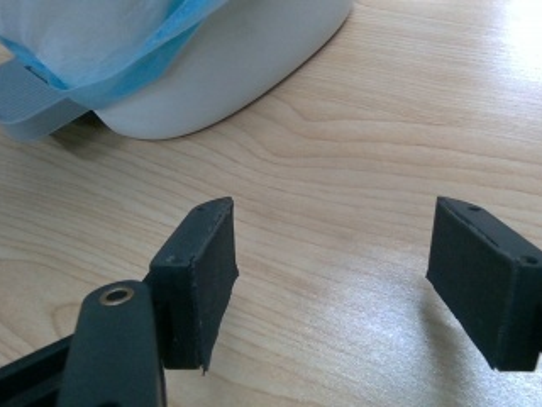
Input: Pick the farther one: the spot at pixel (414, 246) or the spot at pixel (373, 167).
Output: spot at pixel (373, 167)
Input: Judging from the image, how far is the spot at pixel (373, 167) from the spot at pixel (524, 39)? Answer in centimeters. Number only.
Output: 11.1
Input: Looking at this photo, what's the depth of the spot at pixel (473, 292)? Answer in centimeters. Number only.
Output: 7.6
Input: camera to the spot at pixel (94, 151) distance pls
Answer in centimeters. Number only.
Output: 19.2
